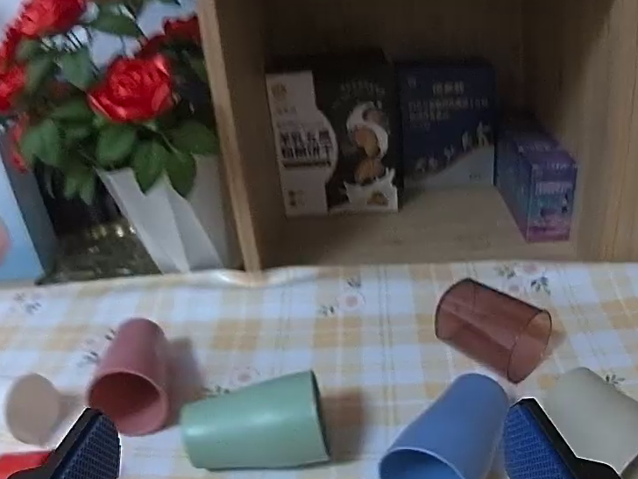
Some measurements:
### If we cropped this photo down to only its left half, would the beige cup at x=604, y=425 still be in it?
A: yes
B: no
B

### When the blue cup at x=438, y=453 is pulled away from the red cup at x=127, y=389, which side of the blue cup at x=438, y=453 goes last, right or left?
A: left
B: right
A

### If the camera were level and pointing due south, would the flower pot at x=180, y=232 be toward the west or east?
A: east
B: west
A

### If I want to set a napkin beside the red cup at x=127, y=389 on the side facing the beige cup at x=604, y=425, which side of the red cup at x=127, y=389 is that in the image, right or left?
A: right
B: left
A

